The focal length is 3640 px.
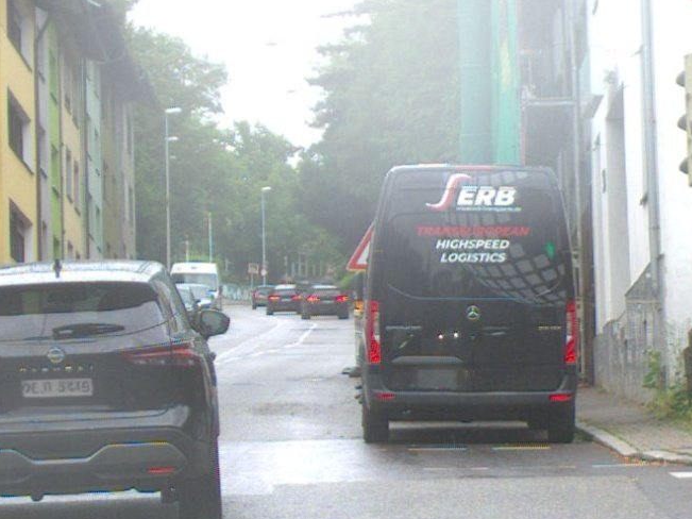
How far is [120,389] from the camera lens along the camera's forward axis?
797 inches

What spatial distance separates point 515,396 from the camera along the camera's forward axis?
108 feet

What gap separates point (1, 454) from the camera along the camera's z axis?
20.2 metres

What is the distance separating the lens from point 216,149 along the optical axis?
20.3 meters

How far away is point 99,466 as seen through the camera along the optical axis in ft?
66.3

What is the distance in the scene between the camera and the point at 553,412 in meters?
33.9

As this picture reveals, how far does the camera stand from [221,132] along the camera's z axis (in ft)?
66.7

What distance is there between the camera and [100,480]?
20221mm
